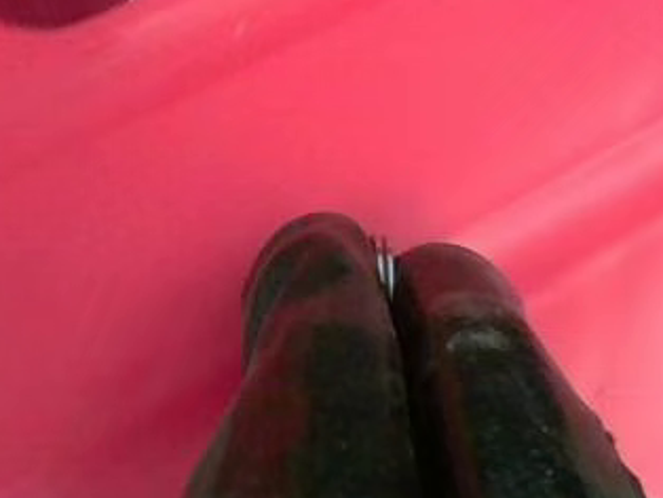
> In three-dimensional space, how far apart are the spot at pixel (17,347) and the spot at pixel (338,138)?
4.7 cm
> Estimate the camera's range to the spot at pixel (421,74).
11.3 cm
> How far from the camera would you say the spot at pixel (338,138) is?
11.0 cm
